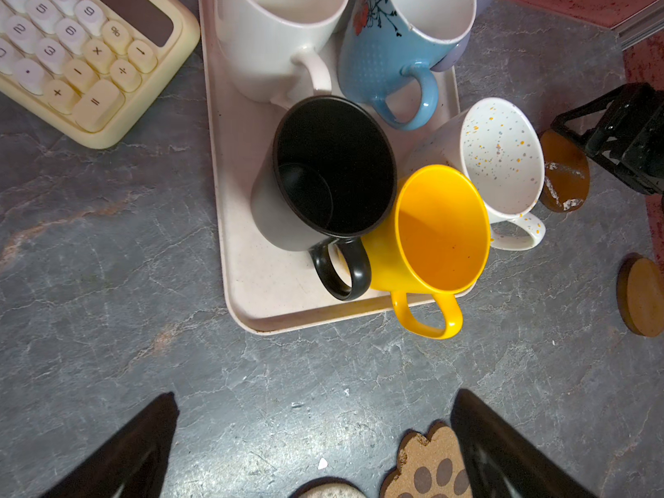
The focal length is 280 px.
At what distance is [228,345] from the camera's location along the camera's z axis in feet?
0.741

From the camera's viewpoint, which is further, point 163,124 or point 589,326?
point 589,326

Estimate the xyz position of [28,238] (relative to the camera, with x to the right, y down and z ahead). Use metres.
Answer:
(-0.210, -0.007, 0.180)

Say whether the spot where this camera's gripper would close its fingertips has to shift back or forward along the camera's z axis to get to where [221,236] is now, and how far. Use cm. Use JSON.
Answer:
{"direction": "forward", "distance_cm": 12.3}

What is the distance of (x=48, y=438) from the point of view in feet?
0.580

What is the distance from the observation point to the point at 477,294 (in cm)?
33.6

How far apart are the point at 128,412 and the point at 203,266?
0.363 feet

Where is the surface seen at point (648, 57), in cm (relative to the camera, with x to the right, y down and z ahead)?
(55.7, -31.6, 53.1)

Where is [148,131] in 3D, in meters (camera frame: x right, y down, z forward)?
(-0.147, -0.087, 0.214)

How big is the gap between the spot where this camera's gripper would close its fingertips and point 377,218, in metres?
0.111

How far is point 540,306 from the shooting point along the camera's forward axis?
37.5 cm

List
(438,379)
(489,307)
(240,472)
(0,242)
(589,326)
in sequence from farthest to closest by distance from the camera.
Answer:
(589,326) → (489,307) → (438,379) → (240,472) → (0,242)

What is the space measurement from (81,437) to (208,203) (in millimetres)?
177

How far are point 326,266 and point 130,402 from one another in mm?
174

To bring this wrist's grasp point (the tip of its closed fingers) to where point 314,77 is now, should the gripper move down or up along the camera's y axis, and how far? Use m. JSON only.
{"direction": "up", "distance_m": 0.149}

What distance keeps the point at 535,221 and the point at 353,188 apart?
0.154 m

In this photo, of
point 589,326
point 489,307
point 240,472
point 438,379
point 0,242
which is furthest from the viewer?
point 589,326

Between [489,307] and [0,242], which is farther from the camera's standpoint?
[489,307]

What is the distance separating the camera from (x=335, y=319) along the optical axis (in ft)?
0.815

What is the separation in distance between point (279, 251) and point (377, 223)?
10.5 cm

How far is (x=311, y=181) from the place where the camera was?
256 millimetres

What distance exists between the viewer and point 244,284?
0.232 metres

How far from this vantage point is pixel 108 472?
0.204ft

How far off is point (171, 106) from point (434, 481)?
404 mm

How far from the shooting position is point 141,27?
19.9 cm

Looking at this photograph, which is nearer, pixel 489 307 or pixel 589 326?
pixel 489 307

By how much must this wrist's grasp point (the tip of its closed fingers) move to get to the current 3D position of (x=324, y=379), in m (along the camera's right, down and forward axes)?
(-0.001, 0.060, 0.162)
